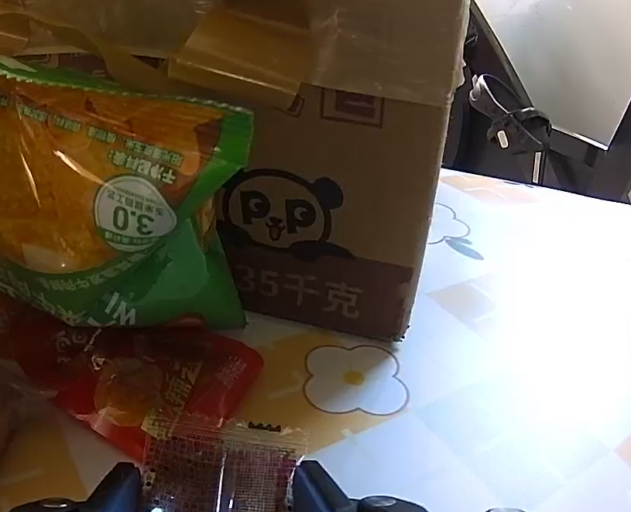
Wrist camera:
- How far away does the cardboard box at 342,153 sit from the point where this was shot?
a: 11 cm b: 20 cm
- b
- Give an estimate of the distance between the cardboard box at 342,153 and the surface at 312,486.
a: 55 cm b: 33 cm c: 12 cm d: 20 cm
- c
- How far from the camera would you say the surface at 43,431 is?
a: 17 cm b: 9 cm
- a
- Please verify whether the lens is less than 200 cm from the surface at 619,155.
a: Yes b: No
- a
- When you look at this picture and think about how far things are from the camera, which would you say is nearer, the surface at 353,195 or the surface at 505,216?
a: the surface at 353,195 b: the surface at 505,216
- a
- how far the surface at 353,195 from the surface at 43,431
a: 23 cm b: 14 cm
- b
